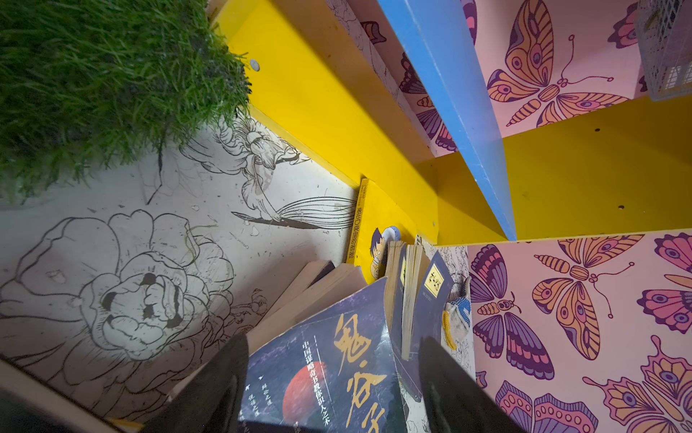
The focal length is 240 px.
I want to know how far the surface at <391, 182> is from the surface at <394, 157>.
47 mm
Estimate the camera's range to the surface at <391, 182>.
377 mm
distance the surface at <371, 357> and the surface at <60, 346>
194 mm
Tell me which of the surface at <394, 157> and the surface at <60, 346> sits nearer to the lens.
the surface at <60, 346>
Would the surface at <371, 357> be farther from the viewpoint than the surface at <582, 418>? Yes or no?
no
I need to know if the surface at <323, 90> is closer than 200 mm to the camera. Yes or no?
no
